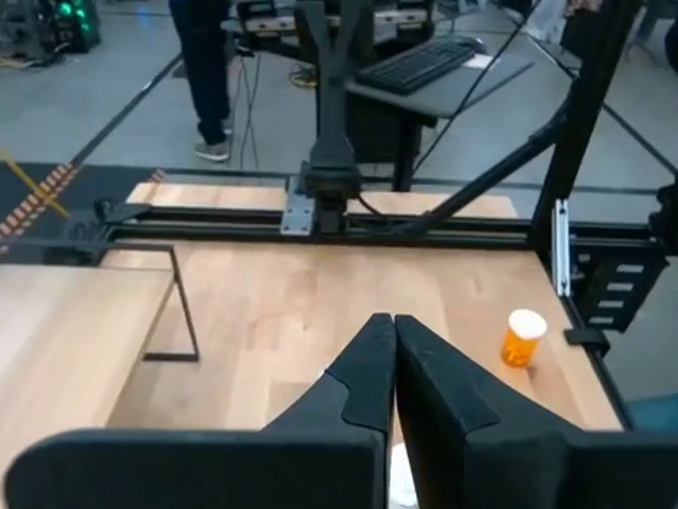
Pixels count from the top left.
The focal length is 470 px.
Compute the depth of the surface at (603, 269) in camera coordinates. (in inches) 31.8 inches
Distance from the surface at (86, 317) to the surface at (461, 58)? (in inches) 50.9 inches
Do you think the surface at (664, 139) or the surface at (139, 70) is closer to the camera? the surface at (664, 139)
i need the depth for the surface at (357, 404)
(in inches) 2.6 inches
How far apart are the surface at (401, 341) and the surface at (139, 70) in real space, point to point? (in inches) 172.0 inches
